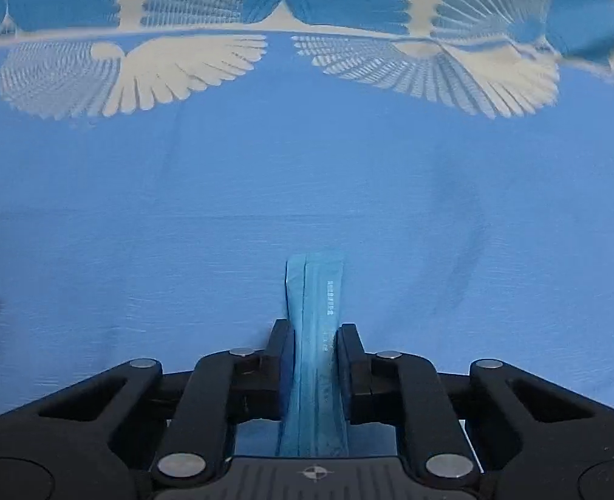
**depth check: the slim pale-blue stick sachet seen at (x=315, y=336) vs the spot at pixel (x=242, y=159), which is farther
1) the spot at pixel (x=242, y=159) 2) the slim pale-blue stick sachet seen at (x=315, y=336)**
1) the spot at pixel (x=242, y=159)

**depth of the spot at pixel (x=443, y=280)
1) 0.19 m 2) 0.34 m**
1) 0.19 m

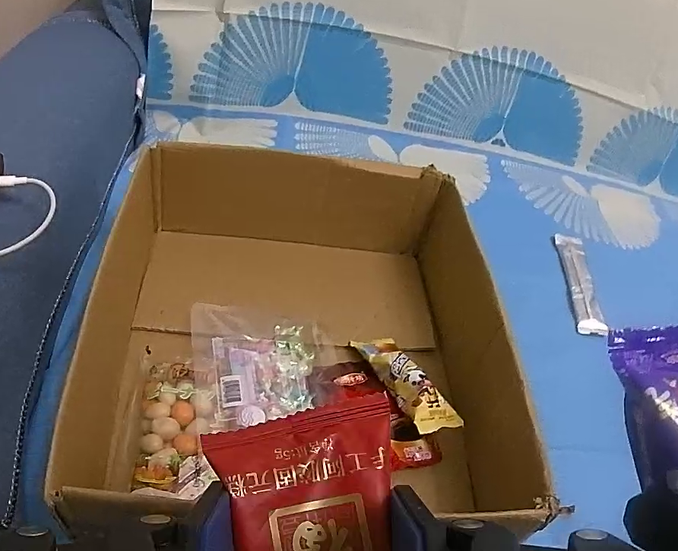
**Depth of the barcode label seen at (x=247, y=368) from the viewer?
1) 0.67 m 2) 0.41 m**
2) 0.41 m

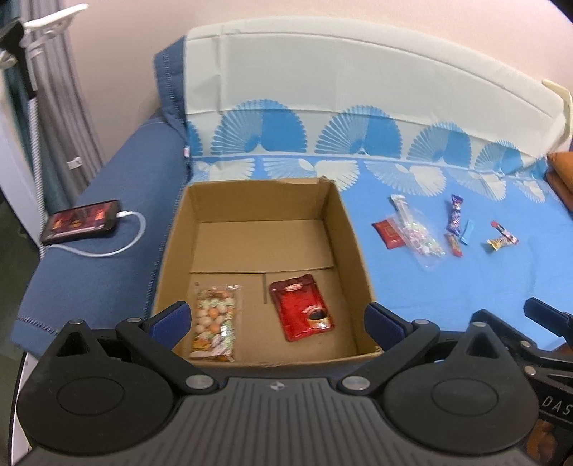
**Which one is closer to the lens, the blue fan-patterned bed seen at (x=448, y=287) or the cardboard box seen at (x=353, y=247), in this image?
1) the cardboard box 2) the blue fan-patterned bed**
1) the cardboard box

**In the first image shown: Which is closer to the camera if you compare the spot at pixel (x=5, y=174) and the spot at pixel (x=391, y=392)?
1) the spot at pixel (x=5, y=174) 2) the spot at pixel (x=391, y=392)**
2) the spot at pixel (x=391, y=392)

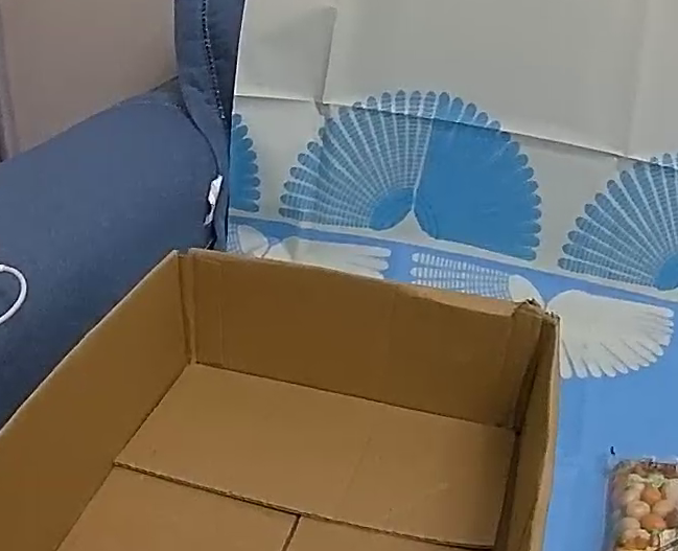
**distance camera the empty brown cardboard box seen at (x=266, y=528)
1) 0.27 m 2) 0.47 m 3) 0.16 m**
2) 0.47 m

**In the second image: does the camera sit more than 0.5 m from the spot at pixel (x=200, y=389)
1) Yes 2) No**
2) No

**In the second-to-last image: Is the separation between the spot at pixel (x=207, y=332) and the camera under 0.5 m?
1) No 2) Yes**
2) Yes

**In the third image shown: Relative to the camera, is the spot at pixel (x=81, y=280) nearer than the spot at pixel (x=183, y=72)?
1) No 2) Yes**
2) Yes

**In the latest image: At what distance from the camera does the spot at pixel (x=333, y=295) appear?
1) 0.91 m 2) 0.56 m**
2) 0.56 m

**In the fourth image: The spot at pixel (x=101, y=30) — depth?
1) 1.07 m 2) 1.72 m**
1) 1.07 m

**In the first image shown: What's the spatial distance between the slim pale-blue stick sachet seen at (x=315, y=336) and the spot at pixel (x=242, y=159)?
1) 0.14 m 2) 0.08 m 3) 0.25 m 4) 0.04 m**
1) 0.14 m

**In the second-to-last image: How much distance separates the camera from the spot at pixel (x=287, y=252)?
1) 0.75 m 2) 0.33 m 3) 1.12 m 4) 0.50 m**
4) 0.50 m

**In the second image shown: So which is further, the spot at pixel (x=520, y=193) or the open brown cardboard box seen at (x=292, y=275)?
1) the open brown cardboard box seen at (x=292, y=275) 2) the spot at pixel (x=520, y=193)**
2) the spot at pixel (x=520, y=193)

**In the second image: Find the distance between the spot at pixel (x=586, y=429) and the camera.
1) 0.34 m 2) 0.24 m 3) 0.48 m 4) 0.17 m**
3) 0.48 m

